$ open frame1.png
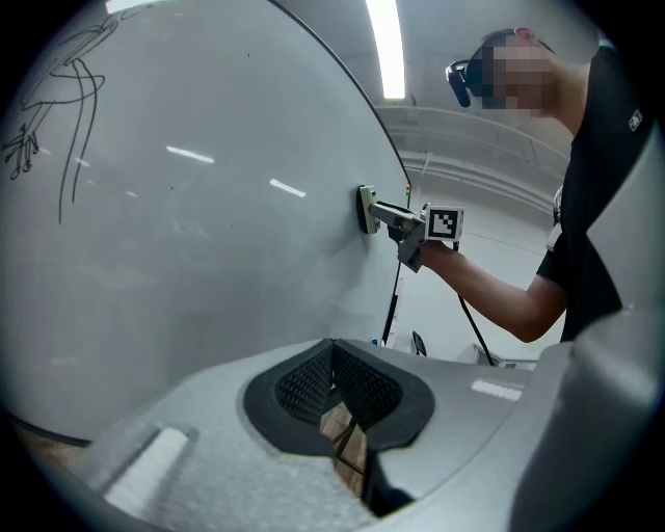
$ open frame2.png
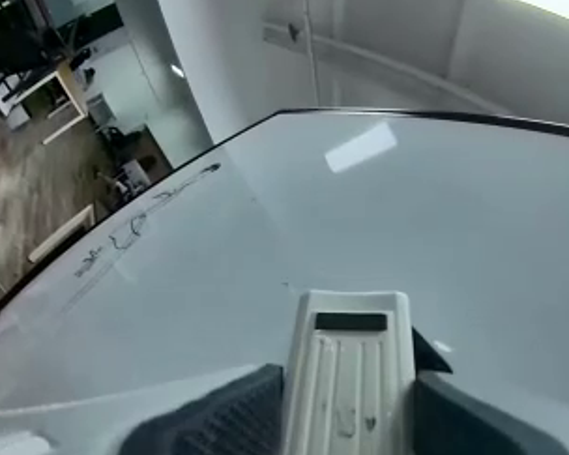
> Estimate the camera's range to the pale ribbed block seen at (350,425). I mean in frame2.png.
The depth is 8.6 cm.
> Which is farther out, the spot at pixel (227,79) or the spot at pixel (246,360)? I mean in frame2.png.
the spot at pixel (227,79)
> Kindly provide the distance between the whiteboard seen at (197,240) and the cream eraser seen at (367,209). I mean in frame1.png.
approx 33.1 cm
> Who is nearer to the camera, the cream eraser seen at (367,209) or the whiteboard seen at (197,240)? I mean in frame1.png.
the whiteboard
